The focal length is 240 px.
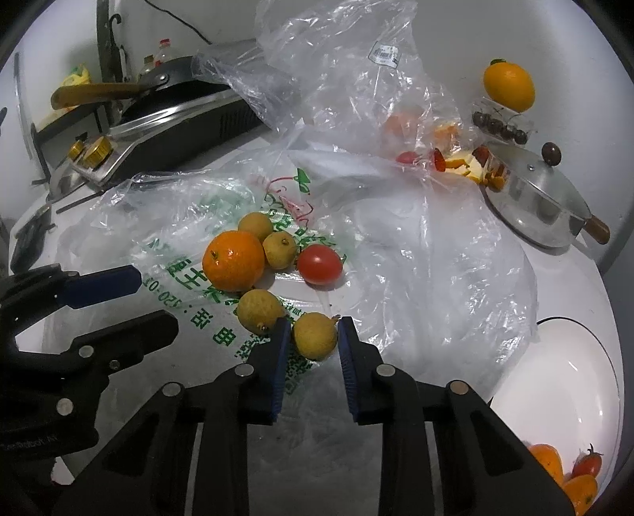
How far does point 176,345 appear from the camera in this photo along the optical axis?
13.0cm

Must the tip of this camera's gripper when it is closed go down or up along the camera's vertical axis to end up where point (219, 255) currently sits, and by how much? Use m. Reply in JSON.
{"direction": "up", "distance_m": 0.039}

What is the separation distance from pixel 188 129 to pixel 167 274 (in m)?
0.21

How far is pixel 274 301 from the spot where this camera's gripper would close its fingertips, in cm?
2.7

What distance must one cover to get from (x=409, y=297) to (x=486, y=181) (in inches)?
8.56

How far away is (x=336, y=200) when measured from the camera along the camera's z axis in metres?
0.18

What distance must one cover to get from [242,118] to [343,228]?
31.3 centimetres

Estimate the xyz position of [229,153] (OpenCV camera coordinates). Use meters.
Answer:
(-0.125, -0.158, 0.325)

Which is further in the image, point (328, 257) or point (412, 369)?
point (328, 257)

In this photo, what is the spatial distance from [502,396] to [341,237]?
150mm

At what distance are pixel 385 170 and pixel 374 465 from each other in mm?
193

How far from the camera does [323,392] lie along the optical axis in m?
0.12

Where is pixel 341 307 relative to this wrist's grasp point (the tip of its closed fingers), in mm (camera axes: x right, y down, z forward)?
(17, -7, 22)

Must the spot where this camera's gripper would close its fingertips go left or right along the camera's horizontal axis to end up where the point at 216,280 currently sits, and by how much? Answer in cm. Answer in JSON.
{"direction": "left", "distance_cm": 6.0}

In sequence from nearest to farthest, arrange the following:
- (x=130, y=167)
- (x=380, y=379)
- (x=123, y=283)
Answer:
(x=380, y=379) → (x=123, y=283) → (x=130, y=167)

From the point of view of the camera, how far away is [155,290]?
15.7 cm

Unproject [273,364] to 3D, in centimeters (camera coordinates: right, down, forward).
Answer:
(-1.5, 3.8, 8.3)

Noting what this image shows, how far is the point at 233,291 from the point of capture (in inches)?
5.80

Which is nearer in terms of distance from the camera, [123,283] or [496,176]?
[123,283]

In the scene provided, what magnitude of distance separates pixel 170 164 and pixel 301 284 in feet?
0.87

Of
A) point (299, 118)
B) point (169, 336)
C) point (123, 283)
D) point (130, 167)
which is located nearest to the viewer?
point (169, 336)

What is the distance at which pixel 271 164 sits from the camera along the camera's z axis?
7.82 inches

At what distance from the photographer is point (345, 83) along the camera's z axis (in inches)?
8.24

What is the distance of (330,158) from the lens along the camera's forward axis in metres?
0.18

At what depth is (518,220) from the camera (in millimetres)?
193

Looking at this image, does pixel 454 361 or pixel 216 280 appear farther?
pixel 216 280

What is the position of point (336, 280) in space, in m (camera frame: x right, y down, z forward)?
(0.015, 0.013, 0.153)
